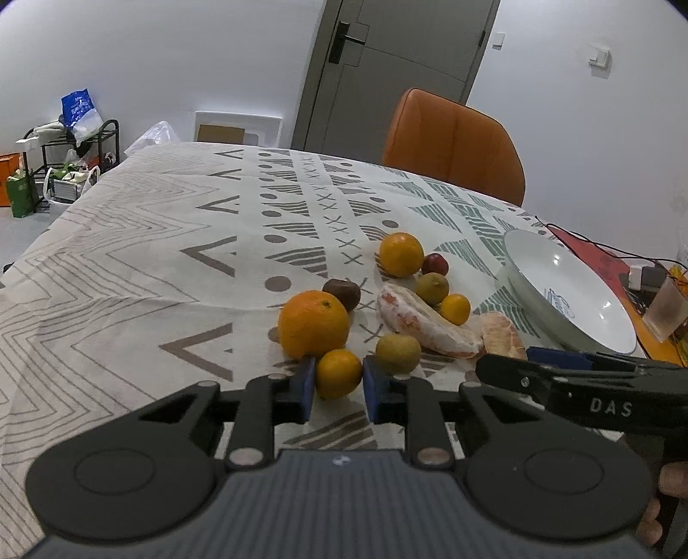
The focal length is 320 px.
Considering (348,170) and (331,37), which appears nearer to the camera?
(348,170)

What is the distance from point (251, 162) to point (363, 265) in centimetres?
24.4

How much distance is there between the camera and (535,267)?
35.5 cm

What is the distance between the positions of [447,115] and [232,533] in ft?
2.99

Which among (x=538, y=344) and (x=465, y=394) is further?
(x=538, y=344)

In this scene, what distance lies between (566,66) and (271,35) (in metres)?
1.36

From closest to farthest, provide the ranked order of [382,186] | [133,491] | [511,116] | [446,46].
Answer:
[133,491] < [382,186] < [511,116] < [446,46]

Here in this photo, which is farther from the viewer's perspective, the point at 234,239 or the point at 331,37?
the point at 331,37

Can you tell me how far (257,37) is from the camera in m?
1.18

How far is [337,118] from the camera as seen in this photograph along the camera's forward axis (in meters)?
1.54

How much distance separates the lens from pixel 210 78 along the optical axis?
127.2 cm

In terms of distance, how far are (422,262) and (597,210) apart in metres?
0.99

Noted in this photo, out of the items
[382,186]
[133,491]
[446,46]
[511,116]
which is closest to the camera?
[133,491]

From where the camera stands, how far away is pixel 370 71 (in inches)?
54.44

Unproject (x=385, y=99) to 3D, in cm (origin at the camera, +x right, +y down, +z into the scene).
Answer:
(23.8, -100.7, 149.4)

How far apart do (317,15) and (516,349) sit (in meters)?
1.69

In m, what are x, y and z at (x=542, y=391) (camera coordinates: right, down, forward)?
(0.100, 0.051, 0.129)

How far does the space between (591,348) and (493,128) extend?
0.80 metres

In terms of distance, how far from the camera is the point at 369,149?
167.7cm

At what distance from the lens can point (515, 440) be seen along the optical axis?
0.192 feet

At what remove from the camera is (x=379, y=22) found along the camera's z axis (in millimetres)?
1199

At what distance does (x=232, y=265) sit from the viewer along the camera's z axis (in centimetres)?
22.8

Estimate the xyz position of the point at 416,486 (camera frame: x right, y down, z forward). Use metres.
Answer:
(0.014, 0.037, 0.050)
